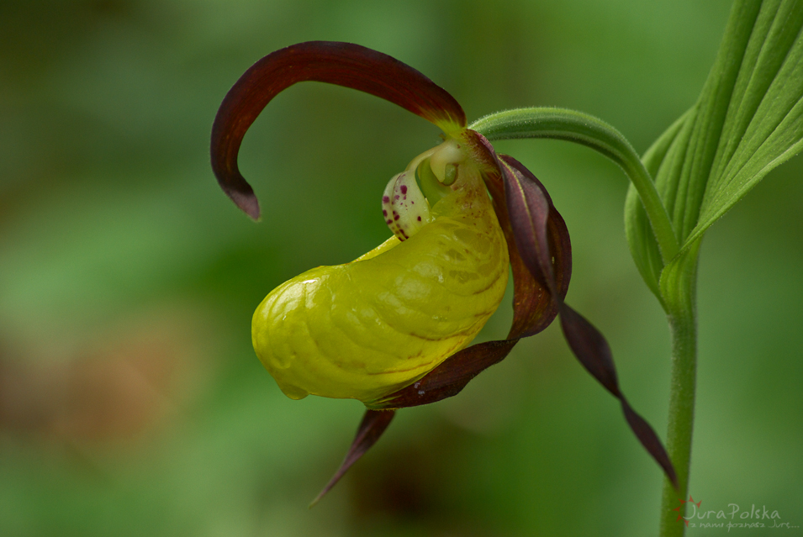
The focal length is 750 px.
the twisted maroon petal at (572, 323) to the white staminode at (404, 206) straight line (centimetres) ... 3
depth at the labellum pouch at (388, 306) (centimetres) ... 9
